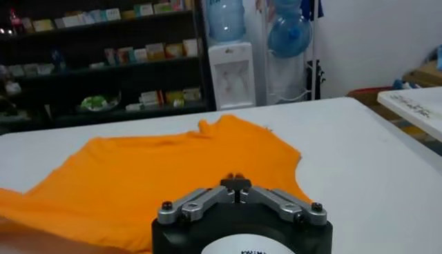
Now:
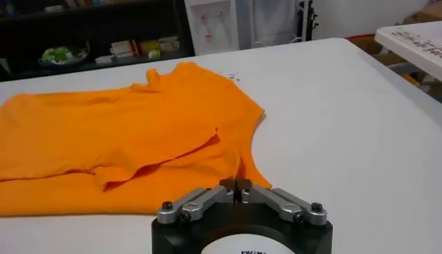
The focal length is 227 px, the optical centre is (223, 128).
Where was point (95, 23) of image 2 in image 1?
[129, 76]
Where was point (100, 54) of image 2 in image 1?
[130, 102]
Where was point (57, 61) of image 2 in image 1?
[92, 108]
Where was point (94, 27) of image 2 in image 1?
[128, 79]
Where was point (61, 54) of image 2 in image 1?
[97, 102]
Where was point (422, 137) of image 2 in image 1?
[420, 175]
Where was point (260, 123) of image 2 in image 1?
[297, 163]
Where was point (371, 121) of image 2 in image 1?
[381, 163]
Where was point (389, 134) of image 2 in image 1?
[396, 173]
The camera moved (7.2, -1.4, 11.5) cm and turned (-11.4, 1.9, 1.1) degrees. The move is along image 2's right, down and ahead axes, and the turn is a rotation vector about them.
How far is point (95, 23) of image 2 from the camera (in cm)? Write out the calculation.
Same point in image 1: (129, 76)
Lens distortion: small
Corrected for the turn = (129, 76) rotated by (11.4, -1.9, -1.1) degrees = (112, 26)
Disparity in x = 112 − 95 = 17 px
Pixels from centre = 112 − 223 = -111 px
Depth = (focal length × move right − pixels from centre × move ahead) ÷ disparity = (227 × 7.2 − (-111) × 11.5) ÷ 17 = (1634.4 − (-1276.5)) ÷ 17 = 2910.9 ÷ 17 = 171.2 cm
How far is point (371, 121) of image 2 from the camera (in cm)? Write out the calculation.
Same point in image 1: (381, 163)
Lens distortion: small
Corrected for the turn = (381, 163) rotated by (11.4, -1.9, -1.1) degrees = (369, 114)
Disparity in y = 114 − 121 = -7 px, too small to triangulate
Estimated depth ≈ 29.6 cm
